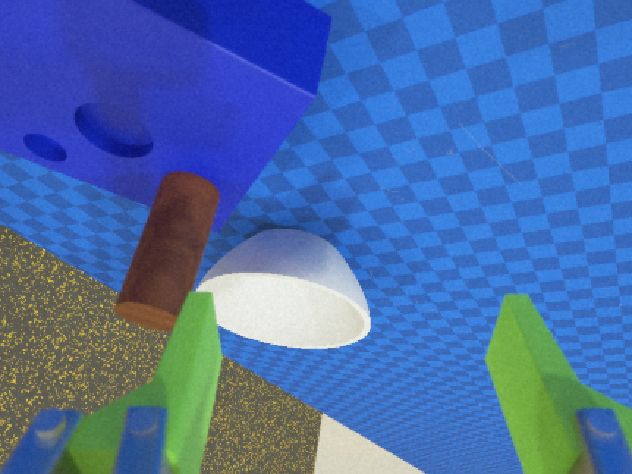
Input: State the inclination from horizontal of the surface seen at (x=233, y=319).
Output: ~73 deg
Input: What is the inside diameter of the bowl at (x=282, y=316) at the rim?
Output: ~99 mm
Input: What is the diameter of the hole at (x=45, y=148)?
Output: ~16 mm
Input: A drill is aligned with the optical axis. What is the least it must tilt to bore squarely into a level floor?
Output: ~58 deg
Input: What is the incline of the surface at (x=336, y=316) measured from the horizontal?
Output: ~63 deg
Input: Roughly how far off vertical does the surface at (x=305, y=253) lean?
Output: ~29 deg
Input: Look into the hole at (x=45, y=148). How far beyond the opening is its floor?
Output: ~7 mm
